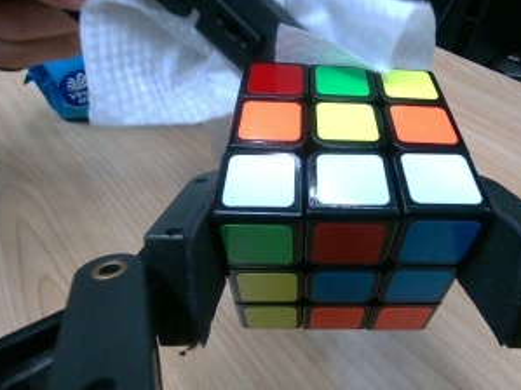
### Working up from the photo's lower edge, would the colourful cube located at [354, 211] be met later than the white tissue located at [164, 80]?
no

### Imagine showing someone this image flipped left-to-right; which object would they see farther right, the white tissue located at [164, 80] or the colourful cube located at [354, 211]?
the white tissue

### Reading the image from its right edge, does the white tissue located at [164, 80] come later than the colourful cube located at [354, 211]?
yes

